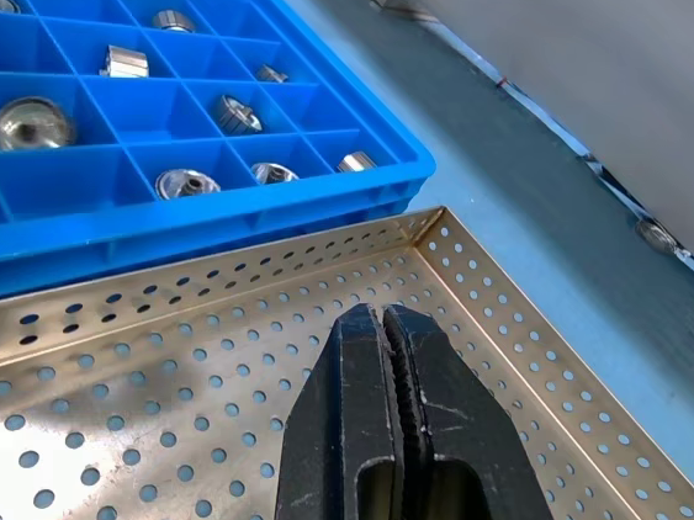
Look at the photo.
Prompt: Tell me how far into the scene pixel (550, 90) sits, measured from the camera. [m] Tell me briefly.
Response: Roughly 0.629 m from the viewpoint.

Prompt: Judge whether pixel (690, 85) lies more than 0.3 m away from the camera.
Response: yep

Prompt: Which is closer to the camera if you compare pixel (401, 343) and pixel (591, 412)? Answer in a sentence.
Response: I'd say pixel (401, 343).

